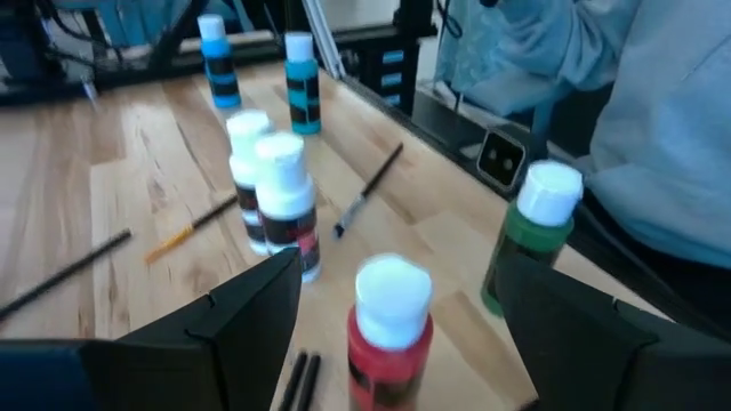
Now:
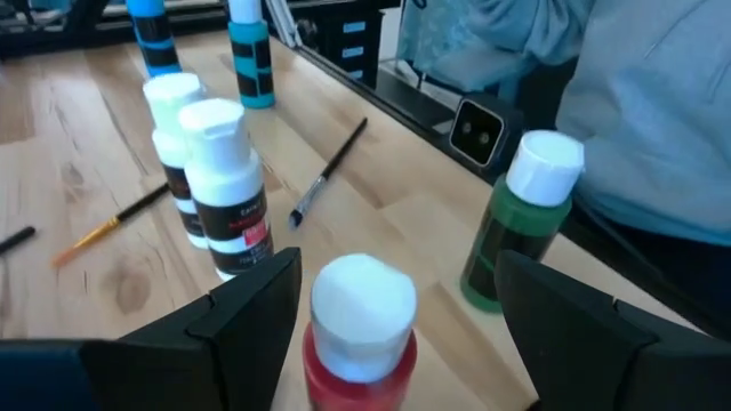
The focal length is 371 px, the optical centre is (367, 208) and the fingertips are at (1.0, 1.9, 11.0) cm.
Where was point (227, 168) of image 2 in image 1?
[290, 189]
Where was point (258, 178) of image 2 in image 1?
[312, 197]
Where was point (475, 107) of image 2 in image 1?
[500, 137]
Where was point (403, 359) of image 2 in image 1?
[423, 335]
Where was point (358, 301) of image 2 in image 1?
[390, 289]
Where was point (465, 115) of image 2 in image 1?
[491, 144]
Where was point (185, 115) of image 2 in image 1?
[260, 147]
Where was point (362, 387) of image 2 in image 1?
[392, 354]
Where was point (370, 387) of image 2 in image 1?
[398, 355]
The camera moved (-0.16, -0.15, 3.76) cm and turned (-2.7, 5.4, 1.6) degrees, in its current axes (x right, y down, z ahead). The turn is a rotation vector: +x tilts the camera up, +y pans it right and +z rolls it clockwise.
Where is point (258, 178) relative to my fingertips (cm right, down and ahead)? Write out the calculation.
In image 1: (312, 197)
Lens distortion: small
Without the rotation = (312, 197) rotated by (2.7, -5.4, -1.6) degrees = (275, 181)
Parallax in x = 275 - 258 = 17 px
Pixels from centre = 275 - 367 = -92 px
Depth = (focal length × move right - pixels from centre × move ahead) / parallax = (371 × (-0.16) - (-92) × 3.76) / 17 = (-59.36 - (-345.92)) / 17 = 286.56 / 17 = 16.9 cm
Right of the camera = (x - centre x) × depth / focal length = (258 - 367) × 16.9 / 371 = -5.0 cm
Down from the camera = (y - centre y) × depth / focal length = (178 - 208) × 16.9 / 371 = -1.4 cm
Offset = (right, down, depth) - fingertips = (-5.0, -1.4, 16.9) - (1.0, 1.9, 11.0) = (-6.0, -3.3, 5.9) cm
Between the fingers? no
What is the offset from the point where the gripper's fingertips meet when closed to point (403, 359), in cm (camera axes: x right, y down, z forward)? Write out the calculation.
In image 1: (423, 335)
Lens distortion: small
Without the rotation = (423, 335) rotated by (2.7, -5.4, -1.6) degrees = (390, 314)
Parallax in y = 314 - 359 = -45 px
Pixels from centre = 314 - 208 = 106 px
Depth = (focal length × move down - pixels from centre × move ahead) / parallax = (371 × (-0.15) - 106 × 3.76) / (-45) = (-55.65 - 398.56) / (-45) = -454.21 / (-45) = 10.1 cm
Right of the camera = (x - centre x) × depth / focal length = (403 - 367) × 10.1 / 371 = 1.0 cm
Down from the camera = (y - centre y) × depth / focal length = (359 - 208) × 10.1 / 371 = 4.1 cm
Offset = (right, down, depth) - fingertips = (1.0, 4.1, 10.1) - (1.0, 1.9, 11.0) = (0.0, 2.2, -0.9) cm
Between the fingers? maybe
